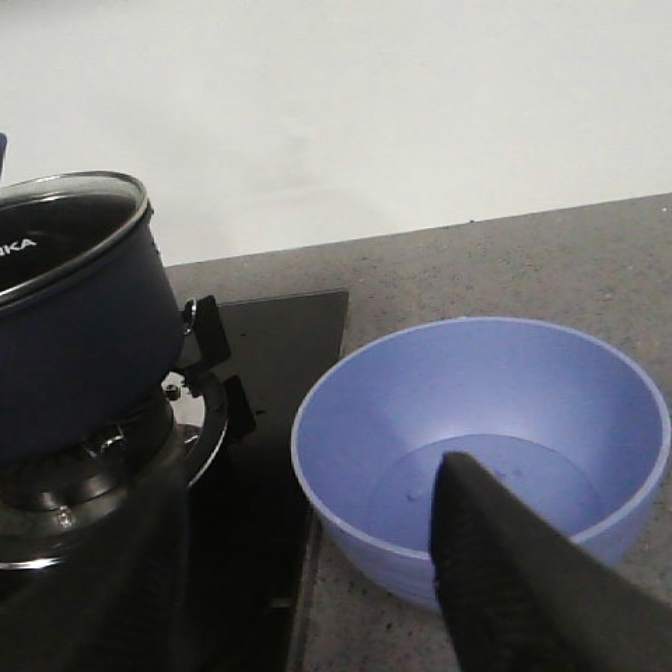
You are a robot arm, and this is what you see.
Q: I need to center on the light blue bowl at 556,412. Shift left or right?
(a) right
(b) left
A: (a) right
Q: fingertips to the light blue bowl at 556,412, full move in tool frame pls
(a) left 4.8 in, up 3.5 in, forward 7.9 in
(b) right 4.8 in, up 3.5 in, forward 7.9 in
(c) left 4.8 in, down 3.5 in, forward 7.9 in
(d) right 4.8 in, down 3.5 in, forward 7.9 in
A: (d) right 4.8 in, down 3.5 in, forward 7.9 in
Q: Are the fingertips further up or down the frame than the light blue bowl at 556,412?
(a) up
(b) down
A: (b) down
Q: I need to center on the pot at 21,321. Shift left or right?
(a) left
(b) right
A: (a) left
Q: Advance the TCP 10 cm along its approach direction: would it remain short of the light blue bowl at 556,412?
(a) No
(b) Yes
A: (b) Yes
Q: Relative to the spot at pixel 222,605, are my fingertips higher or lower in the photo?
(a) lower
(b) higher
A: (b) higher
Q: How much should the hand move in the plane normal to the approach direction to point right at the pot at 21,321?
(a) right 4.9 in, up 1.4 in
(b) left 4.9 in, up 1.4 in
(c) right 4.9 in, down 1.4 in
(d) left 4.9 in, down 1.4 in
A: (d) left 4.9 in, down 1.4 in
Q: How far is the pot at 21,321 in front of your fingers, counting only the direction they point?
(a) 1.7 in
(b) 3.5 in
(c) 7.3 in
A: (c) 7.3 in
